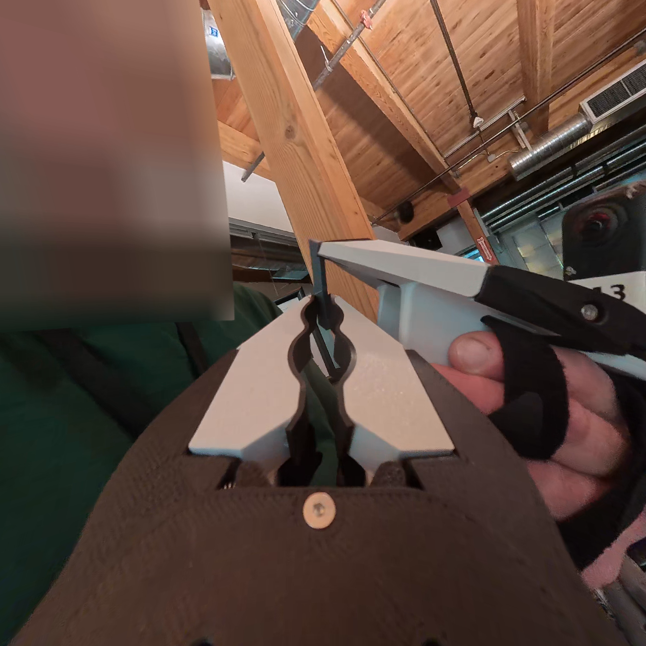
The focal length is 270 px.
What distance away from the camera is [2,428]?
145 millimetres

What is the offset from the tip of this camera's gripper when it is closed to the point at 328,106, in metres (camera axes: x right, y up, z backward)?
(0.053, 2.200, -2.615)

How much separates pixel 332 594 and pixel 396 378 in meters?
0.053

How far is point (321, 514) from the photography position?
5.3 centimetres

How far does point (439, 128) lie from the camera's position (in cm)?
365.1

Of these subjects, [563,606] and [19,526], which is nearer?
[563,606]

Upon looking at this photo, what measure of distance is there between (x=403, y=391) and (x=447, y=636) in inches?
1.89

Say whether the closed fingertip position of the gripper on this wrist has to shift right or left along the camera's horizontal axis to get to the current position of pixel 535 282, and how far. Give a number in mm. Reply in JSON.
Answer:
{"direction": "right", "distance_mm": 76}

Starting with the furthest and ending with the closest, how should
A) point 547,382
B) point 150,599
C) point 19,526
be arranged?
point 19,526 > point 547,382 > point 150,599

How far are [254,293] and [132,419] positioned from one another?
19.4 centimetres

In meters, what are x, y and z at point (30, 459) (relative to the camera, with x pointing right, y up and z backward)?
(-0.159, -0.074, -0.147)

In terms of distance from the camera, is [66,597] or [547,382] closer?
[66,597]

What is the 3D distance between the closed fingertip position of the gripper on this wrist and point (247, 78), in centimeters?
111.5

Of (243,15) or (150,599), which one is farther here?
(243,15)

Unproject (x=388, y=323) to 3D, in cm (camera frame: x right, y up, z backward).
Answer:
(3.4, 0.0, -14.0)

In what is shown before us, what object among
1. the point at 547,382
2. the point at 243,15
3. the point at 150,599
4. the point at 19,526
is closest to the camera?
the point at 150,599

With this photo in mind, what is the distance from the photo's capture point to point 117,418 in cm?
18.5

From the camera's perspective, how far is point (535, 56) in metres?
2.655

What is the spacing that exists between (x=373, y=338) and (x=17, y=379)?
0.208 metres

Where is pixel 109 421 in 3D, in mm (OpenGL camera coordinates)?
(-142, -66, -181)

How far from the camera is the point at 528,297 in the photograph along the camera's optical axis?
0.324ft

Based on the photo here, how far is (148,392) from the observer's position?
204 mm

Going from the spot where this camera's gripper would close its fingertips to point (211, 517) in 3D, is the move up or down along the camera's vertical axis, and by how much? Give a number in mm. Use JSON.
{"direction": "down", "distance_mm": 49}

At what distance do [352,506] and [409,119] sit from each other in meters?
3.733

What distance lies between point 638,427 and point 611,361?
25mm

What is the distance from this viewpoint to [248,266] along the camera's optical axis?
10.097ft

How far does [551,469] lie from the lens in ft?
0.340
